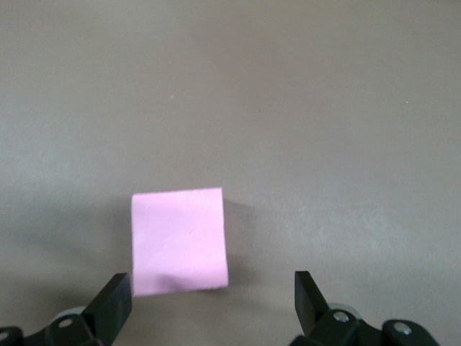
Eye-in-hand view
What's the sideways correction so the jaws line up with the pink block at pixel [178, 225]?
1. 2.4 centimeters left
2. 2.4 centimeters right
1. 2.4 centimeters left
If we only count the gripper's forward direction, how far is the pink block at pixel [178, 225] from the fingertips?
1. 1.0 centimeters
2. 2.2 centimeters
2. 2.2 centimeters
